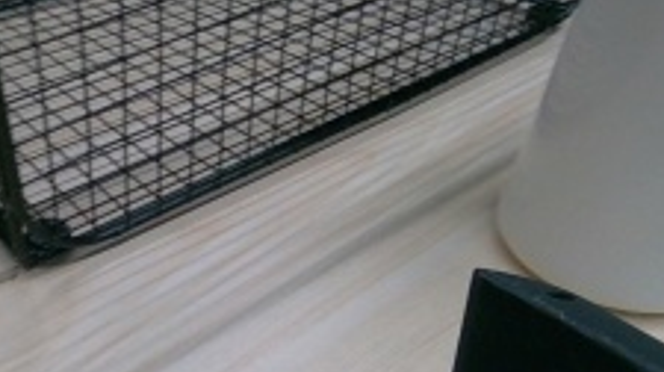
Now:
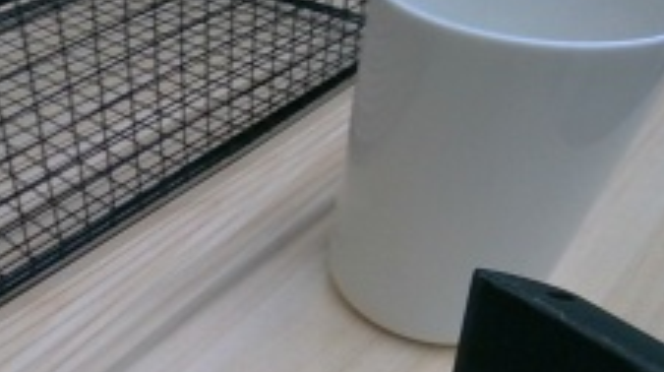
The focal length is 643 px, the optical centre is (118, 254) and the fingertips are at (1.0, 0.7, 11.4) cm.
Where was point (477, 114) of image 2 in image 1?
out of view
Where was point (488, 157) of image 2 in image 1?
out of view
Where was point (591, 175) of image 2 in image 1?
out of view
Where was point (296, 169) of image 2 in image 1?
[454, 131]
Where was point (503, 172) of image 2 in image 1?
out of view
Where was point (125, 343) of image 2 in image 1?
[283, 274]
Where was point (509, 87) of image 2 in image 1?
out of view
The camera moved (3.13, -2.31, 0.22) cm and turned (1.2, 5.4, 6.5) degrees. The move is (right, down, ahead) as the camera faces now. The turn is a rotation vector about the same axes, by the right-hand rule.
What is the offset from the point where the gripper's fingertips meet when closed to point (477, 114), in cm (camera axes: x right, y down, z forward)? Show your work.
Same point in image 1: out of view, so can't triangulate
Estimated depth ≈ 14.4 cm
Right of the camera = (x − centre x) × depth ÷ focal length = (477 − 118) × 14.4 ÷ 643 = 8.0 cm
Down from the camera = (y − centre y) × depth ÷ focal length = (114 − 254) × 14.4 ÷ 643 = -3.1 cm
From the fingertips = (right, down, depth) − fingertips = (8.0, -3.1, 14.4) − (1.0, 0.7, 11.4) = (7.0, -3.8, 3.0) cm
Is that point where the fingertips would close? no
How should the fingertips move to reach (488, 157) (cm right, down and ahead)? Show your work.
Same point in image 1: out of view, so can't triangulate
Estimated depth ≈ 14.8 cm
Right of the camera = (x − centre x) × depth ÷ focal length = (488 − 118) × 14.8 ÷ 643 = 8.5 cm
Down from the camera = (y − centre y) × depth ÷ focal length = (157 − 254) × 14.8 ÷ 643 = -2.2 cm
From the fingertips = (right, down, depth) − fingertips = (8.5, -2.2, 14.8) − (1.0, 0.7, 11.4) = (7.5, -2.9, 3.4) cm
Is that point where the fingertips would close? no
